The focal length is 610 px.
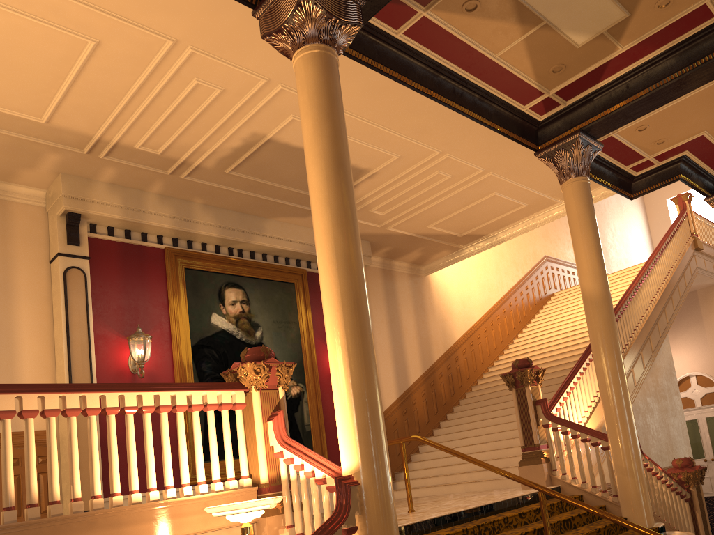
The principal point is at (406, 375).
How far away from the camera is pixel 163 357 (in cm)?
847

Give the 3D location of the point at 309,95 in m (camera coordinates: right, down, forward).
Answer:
(-0.76, -2.15, 4.65)

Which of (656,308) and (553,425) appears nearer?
(553,425)

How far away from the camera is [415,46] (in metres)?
6.05

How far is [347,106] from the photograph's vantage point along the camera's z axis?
23.3 feet

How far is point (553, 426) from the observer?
809 cm

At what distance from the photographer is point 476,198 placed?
33.5 ft

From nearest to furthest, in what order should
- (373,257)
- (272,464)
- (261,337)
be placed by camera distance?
(272,464)
(261,337)
(373,257)

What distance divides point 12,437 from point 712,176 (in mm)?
11203

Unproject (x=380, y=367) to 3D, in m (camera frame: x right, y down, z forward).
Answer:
(-0.48, -0.16, 11.83)

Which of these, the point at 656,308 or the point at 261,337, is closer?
the point at 261,337

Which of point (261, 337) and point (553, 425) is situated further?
point (261, 337)

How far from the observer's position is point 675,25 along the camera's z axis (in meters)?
6.36

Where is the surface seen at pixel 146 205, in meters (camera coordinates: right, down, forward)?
(-3.58, -2.32, 8.30)

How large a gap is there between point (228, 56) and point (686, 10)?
4625 mm

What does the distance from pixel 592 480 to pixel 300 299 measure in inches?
221

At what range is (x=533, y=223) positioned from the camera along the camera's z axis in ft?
37.6

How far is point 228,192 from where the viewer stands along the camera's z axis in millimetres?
8723

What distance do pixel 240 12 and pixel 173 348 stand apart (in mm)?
4587

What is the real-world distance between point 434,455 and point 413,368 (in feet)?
6.59

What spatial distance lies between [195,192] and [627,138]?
6175mm

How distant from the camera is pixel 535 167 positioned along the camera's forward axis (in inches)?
369

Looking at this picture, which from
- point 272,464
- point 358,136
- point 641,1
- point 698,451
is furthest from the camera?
point 698,451
